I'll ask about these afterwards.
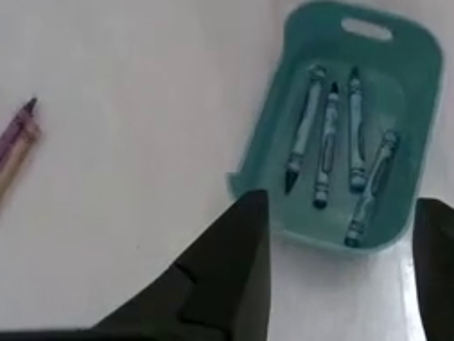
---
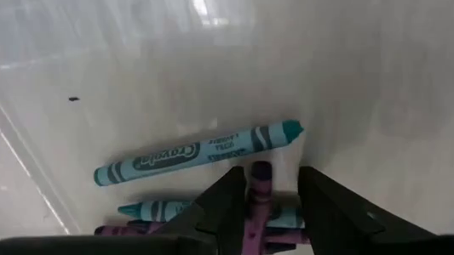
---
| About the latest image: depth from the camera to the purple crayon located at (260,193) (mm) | 98 |
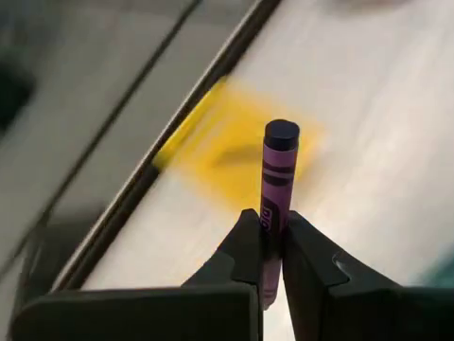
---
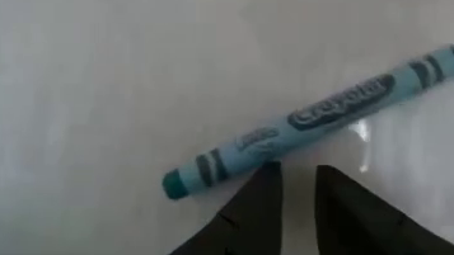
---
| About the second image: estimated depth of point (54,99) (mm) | 100 |
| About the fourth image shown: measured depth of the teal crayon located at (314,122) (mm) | 107 |
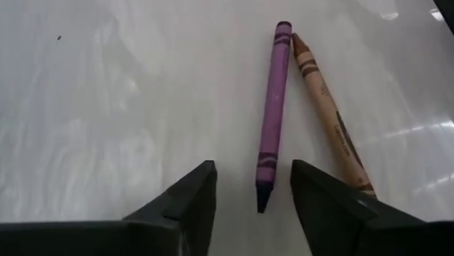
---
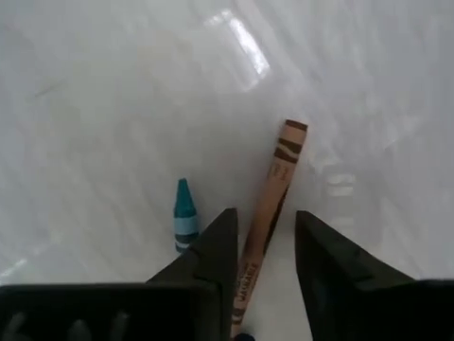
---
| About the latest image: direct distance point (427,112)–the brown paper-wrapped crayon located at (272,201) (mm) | 54 |
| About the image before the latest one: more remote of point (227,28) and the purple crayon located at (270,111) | point (227,28) |
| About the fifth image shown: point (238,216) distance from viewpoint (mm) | 106 |
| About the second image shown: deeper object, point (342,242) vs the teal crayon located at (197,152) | teal crayon located at (197,152) |
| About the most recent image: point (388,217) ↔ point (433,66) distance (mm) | 47 |
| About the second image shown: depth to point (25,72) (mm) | 97 |
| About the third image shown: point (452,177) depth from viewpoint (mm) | 285 |
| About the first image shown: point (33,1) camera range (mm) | 454 |
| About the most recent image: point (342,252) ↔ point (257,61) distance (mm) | 55 |
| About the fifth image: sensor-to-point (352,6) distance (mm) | 144 |
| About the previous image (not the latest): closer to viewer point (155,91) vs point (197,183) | point (197,183) |
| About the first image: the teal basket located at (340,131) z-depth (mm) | 395 |
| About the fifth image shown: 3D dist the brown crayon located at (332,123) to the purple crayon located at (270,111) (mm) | 29 |
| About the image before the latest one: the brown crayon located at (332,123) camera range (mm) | 115 |
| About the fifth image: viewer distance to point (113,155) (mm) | 117 |
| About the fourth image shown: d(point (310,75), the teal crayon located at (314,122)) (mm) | 14 |
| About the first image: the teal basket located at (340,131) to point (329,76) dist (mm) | 44 |
